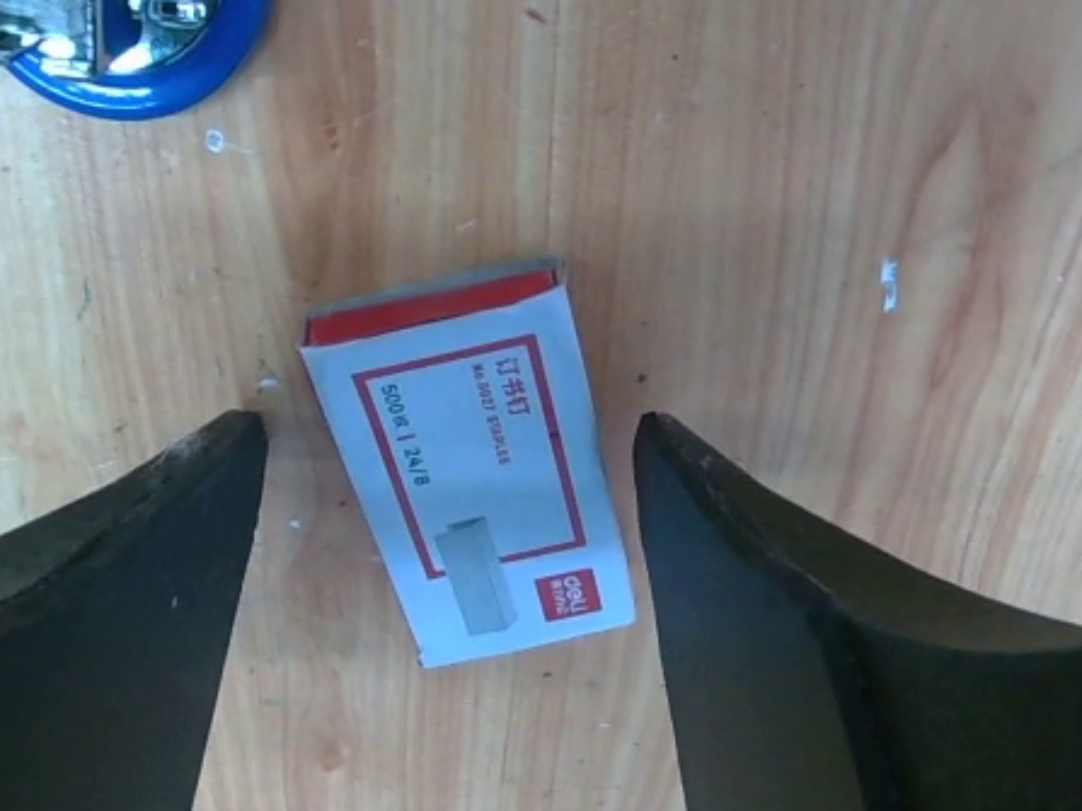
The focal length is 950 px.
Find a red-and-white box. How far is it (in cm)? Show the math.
Location: (470, 475)
Edges: (356, 492), (599, 438)
Span in the image = sqrt((599 - 356)**2 + (492 - 438)**2) = 249 px
Actual span ~ 3.9 cm
Distance = focal length * actual span / span in the image = 950 * 3.9 / 249 = 14.9 cm
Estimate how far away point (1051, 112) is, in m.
0.134
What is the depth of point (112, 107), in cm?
11.8
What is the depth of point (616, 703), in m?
0.192
